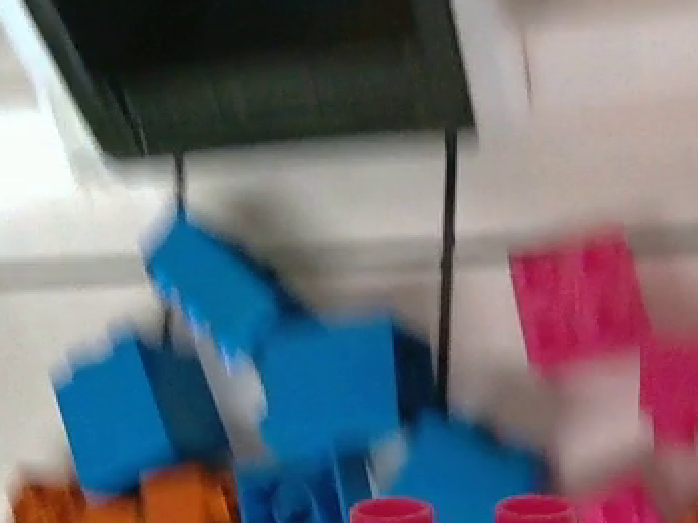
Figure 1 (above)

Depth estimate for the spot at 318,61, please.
8.8 in.
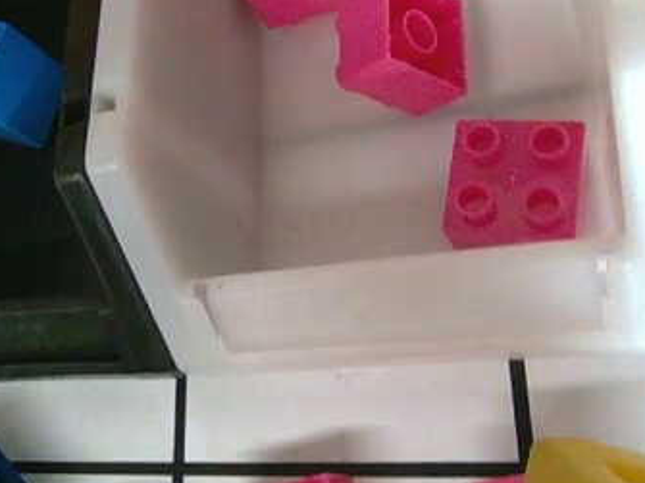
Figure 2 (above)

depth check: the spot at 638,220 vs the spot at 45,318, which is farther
The spot at 45,318.
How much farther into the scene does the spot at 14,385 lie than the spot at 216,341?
2.6 in.
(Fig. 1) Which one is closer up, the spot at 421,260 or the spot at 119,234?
The spot at 421,260.
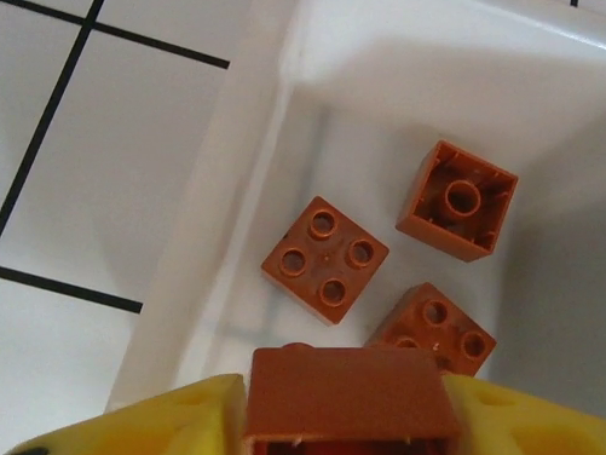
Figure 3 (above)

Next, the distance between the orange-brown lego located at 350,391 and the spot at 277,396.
0.5 in.
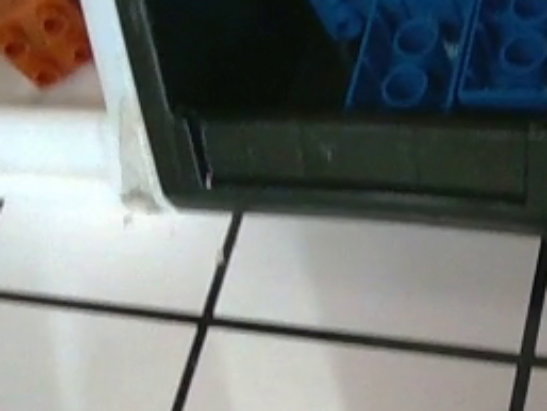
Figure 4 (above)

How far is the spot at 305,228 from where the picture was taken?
10.3 in.
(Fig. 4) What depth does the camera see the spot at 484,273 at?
8.9 in.
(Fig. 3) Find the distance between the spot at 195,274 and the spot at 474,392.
2.3 in.
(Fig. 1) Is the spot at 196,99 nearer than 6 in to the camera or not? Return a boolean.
False
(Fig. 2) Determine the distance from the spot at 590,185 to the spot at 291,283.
3.0 in.
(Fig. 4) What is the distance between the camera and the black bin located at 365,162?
8.4 in.
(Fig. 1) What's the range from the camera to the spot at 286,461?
8.6 in.
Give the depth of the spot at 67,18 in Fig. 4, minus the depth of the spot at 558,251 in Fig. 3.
6.5 in.
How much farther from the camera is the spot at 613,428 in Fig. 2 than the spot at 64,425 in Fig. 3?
1.3 in.
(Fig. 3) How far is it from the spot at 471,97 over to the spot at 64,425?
6.8 in.
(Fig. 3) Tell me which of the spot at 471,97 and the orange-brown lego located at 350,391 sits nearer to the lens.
The orange-brown lego located at 350,391.
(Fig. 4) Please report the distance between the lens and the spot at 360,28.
10.9 in.
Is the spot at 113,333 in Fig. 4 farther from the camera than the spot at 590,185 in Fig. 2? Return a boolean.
True
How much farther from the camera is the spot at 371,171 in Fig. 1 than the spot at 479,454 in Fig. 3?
7.3 in.
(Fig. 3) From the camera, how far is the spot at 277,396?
3.1 in.
